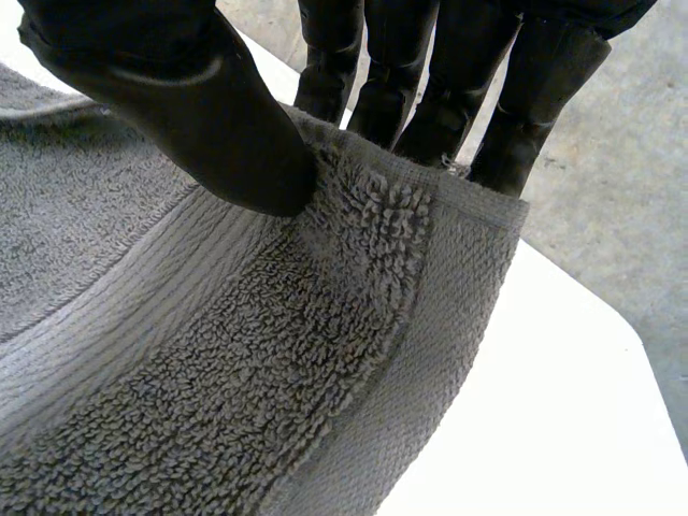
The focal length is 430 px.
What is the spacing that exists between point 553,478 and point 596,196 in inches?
15.64

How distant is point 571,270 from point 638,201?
12.3 centimetres

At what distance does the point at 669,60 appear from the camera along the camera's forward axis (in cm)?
47.8

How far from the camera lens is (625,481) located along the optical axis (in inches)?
13.23

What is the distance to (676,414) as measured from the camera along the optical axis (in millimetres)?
616

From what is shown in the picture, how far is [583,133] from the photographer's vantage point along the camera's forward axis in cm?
53.7

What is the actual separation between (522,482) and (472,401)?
61 millimetres

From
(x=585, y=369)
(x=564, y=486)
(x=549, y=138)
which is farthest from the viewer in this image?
(x=549, y=138)

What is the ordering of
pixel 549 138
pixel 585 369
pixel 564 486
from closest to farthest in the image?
pixel 564 486 < pixel 585 369 < pixel 549 138

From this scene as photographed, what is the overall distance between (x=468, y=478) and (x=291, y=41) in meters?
0.629

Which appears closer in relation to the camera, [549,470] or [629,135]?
[549,470]

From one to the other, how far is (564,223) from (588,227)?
3.0cm

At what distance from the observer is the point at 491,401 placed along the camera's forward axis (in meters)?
0.333

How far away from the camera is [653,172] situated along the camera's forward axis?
52.1cm

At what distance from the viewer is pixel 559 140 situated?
55.1cm

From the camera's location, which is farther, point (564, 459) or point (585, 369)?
point (585, 369)

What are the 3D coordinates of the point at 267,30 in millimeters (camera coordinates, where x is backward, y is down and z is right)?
(-662, -352, -115)

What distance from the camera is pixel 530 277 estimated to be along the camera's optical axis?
54.2cm

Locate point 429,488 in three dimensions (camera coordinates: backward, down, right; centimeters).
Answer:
(-24.8, 13.8, 5.3)

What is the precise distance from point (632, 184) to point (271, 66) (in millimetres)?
523

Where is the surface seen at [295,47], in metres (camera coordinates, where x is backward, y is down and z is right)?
(-0.654, -0.321, -0.070)

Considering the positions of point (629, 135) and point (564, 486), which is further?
point (629, 135)

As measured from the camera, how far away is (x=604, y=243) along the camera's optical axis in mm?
574
